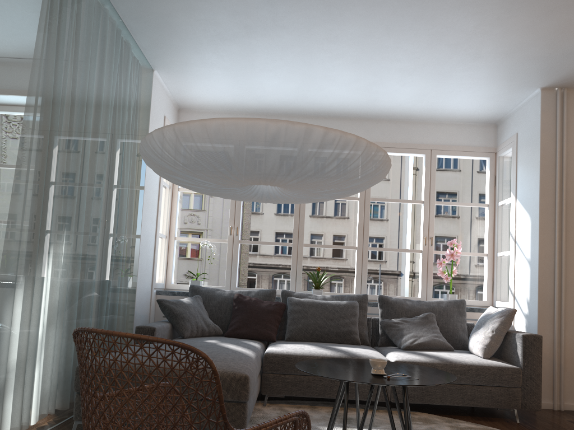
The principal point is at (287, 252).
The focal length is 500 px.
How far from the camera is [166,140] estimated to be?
8.02 ft

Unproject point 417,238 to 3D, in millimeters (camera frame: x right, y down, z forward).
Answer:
(14348, -1475, 54337)

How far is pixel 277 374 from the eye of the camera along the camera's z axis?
12.1ft

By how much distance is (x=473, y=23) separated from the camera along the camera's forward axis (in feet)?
11.3

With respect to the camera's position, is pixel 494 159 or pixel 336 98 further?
pixel 494 159

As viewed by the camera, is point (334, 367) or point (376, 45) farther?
point (376, 45)

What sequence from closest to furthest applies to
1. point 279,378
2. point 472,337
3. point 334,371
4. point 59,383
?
point 334,371, point 59,383, point 279,378, point 472,337

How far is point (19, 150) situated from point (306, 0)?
2.04 m

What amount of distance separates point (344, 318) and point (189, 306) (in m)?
1.36

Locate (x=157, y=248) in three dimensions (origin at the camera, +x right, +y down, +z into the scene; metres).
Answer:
(-1.27, -0.04, 4.84)

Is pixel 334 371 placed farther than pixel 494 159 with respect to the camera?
No

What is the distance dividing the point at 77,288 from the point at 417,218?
5398 cm

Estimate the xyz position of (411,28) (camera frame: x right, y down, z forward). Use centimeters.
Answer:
(89, -160, 354)

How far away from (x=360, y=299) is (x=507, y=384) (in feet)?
4.77

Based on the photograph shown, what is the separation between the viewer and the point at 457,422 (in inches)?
138

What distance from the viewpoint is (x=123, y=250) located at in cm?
393

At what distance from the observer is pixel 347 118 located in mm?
5373

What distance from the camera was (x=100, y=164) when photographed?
3.38 m

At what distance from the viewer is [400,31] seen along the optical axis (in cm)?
358

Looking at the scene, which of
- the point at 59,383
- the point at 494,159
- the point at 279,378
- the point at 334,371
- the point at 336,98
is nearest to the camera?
the point at 334,371

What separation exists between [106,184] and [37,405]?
1.54 meters

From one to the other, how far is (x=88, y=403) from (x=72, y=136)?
1886 millimetres

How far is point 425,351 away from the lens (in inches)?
158
